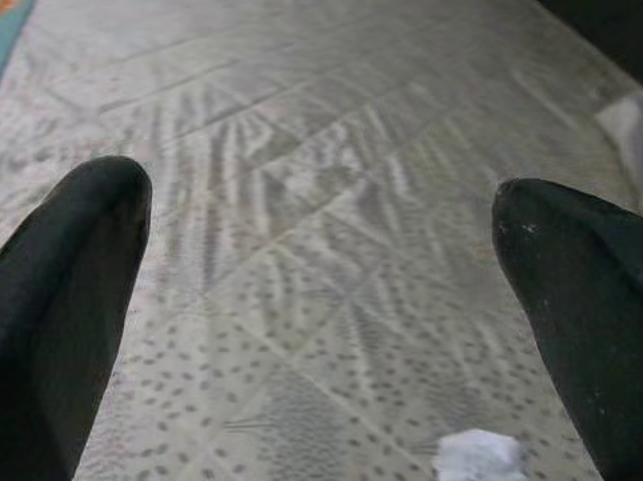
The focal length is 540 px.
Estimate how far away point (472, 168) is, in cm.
77.0
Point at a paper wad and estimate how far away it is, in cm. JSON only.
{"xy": [478, 456], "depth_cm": 40.9}
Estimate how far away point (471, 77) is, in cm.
102.3
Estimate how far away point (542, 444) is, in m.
0.45
